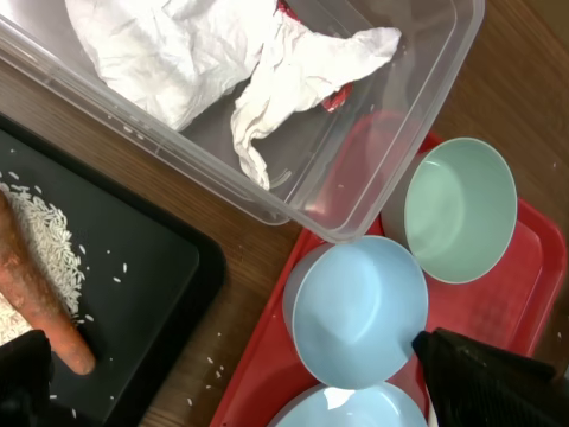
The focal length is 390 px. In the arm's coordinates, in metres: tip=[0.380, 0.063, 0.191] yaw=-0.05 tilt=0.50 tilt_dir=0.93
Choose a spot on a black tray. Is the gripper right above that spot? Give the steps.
Black tray: pixel (147, 308)
Spot straight below the gripper: (159, 247)
Error right in the picture ≈ -0.010 m
Error up in the picture ≈ -0.047 m
Picture right, in the arm's axes = (cos(yaw), sin(yaw)) = (cos(-0.05), sin(-0.05)) = (0.999, -0.050)
Picture up, in the arm's axes = (-sin(yaw), cos(yaw)) = (0.050, 0.999)
Move = error right · picture right + error up · picture up = -0.010 · (0.999, -0.050) + (-0.047) · (0.050, 0.999) = (-0.012, -0.046) m
Goal = tip + move = (0.380, 0.063) + (-0.012, -0.046) = (0.368, 0.017) m
Length of the move = √((-0.012)² + (-0.046)²) = 0.048 m
Lined up (within 0.02 m)? 0.048 ≥ 0.02, so no
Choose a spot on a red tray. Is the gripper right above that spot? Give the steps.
Red tray: pixel (494, 308)
Spot straight below the gripper: (159, 247)
Error right in the picture ≈ 0.339 m
Error up in the picture ≈ -0.073 m
Picture right, in the arm's axes = (cos(yaw), sin(yaw)) = (cos(-0.05), sin(-0.05)) = (0.999, -0.050)
Picture up, in the arm's axes = (-sin(yaw), cos(yaw)) = (0.050, 0.999)
Move = error right · picture right + error up · picture up = 0.339 · (0.999, -0.050) + (-0.073) · (0.050, 0.999) = (0.335, -0.090) m
Goal = tip + move = (0.380, 0.063) + (0.335, -0.090) = (0.715, -0.027) m
Length of the move = √(0.335² + (-0.090)²) = 0.347 m
Lined up (within 0.02 m)? 0.347 ≥ 0.02, so no
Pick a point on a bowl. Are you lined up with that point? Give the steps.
Bowl: pixel (355, 294)
Spot straight below the gripper: (159, 247)
Error right in the picture ≈ 0.169 m
Error up in the picture ≈ -0.047 m
Picture right, in the arm's axes = (cos(yaw), sin(yaw)) = (cos(-0.05), sin(-0.05)) = (0.999, -0.050)
Picture up, in the arm's axes = (-sin(yaw), cos(yaw)) = (0.050, 0.999)
Move = error right · picture right + error up · picture up = 0.169 · (0.999, -0.050) + (-0.047) · (0.050, 0.999) = (0.166, -0.055) m
Goal = tip + move = (0.380, 0.063) + (0.166, -0.055) = (0.546, 0.008) m
Length of the move = √(0.166² + (-0.055)²) = 0.175 m
Lined up (within 0.02 m)? 0.175 ≥ 0.02, so no
